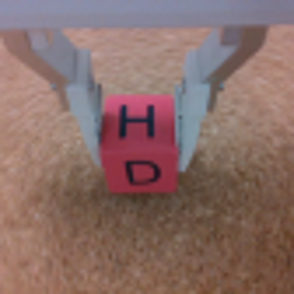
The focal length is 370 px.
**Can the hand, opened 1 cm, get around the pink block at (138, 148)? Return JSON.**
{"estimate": false}

